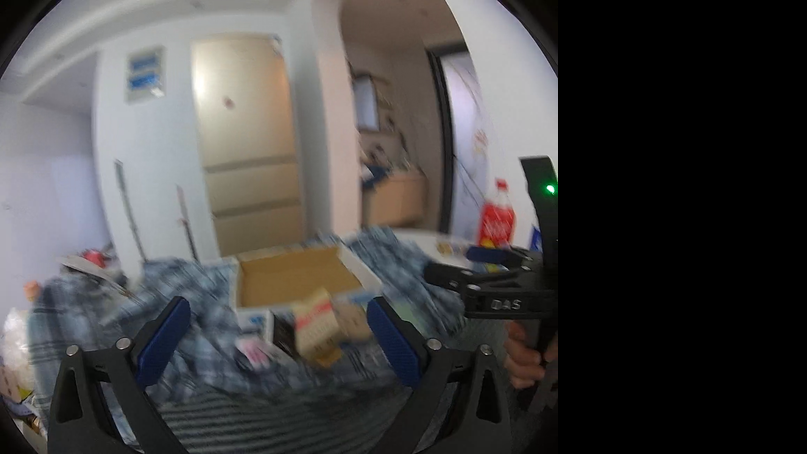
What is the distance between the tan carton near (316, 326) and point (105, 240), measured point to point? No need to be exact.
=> approximately 3863 mm
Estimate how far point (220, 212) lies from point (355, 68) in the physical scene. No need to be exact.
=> approximately 1859 mm
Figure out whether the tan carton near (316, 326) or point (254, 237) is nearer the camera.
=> the tan carton near (316, 326)
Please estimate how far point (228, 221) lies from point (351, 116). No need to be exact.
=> approximately 1070 mm
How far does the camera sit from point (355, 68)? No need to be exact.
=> approximately 1513 mm
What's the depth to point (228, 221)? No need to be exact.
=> approximately 1164 mm
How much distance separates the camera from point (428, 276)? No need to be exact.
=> approximately 147 mm
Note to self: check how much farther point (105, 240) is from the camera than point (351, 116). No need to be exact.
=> approximately 1477 mm
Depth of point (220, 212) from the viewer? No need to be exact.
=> approximately 1137 mm
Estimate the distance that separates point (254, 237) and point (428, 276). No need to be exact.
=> approximately 1116 mm
